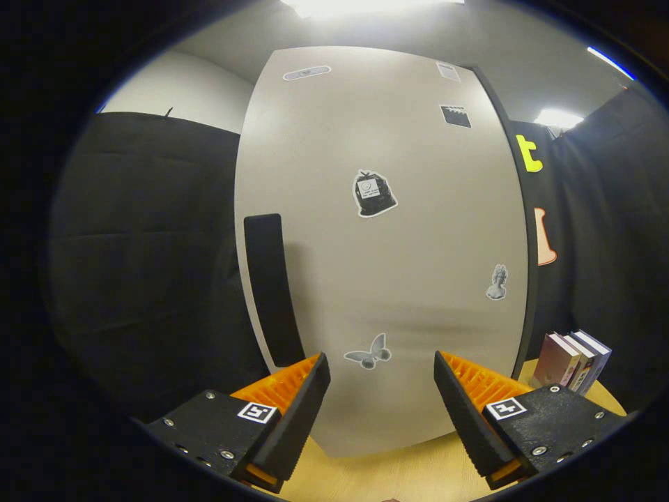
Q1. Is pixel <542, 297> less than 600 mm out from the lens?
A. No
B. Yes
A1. A. No

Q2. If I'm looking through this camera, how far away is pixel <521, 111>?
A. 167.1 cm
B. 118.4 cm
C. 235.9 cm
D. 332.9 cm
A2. B. 118.4 cm

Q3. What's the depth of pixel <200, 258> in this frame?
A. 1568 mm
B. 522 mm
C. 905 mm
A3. C. 905 mm

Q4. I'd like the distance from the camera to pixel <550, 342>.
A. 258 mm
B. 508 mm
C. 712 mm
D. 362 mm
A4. D. 362 mm

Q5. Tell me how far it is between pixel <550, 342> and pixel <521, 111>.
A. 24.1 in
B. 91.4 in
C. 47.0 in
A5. B. 91.4 in

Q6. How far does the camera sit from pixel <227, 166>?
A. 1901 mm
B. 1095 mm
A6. B. 1095 mm

